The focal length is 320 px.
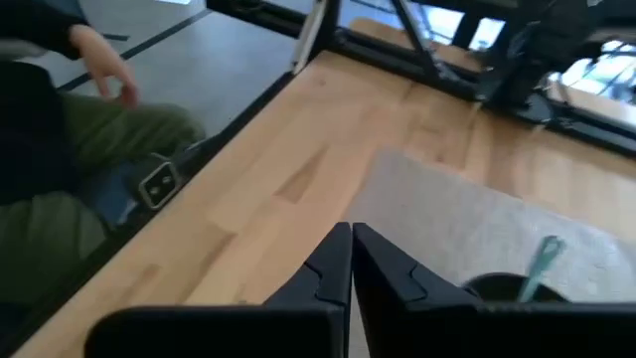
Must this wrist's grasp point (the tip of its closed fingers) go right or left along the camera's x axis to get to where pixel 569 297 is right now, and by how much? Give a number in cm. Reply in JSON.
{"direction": "right", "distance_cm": 26.8}

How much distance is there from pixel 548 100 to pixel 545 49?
0.116m

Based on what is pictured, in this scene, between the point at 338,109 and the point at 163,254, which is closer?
the point at 163,254

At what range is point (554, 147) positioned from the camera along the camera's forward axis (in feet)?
1.713

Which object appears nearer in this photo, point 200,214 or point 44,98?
point 200,214

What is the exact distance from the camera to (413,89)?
0.594m

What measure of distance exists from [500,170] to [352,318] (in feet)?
1.053

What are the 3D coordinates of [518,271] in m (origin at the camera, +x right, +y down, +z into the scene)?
(0.228, 0.107, 0.373)

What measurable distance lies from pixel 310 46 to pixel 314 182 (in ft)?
0.939

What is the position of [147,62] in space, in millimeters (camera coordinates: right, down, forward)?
(-1086, -734, 1991)

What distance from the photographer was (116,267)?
0.335 meters

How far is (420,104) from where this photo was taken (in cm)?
56.5

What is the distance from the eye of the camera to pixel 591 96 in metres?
0.603

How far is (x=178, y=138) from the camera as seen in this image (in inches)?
34.15

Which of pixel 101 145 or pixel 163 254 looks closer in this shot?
pixel 163 254

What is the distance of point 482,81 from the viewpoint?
577 mm

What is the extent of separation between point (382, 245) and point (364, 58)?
60.3 centimetres

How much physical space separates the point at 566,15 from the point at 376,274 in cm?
55.3

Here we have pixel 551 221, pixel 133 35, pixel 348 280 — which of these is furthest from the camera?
pixel 133 35

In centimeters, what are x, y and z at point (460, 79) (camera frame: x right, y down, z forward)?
(26.3, -19.2, 61.1)

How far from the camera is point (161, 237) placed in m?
0.361

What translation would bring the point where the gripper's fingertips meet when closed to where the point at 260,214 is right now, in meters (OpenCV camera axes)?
(-0.085, 0.023, 0.282)

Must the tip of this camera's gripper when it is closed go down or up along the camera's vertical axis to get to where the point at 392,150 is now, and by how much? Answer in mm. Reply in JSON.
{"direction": "up", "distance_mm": 63}

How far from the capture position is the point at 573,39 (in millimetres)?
453

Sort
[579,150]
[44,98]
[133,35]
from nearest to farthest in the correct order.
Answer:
[579,150], [44,98], [133,35]

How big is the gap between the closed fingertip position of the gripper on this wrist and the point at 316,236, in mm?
275

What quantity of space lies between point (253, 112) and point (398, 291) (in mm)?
480
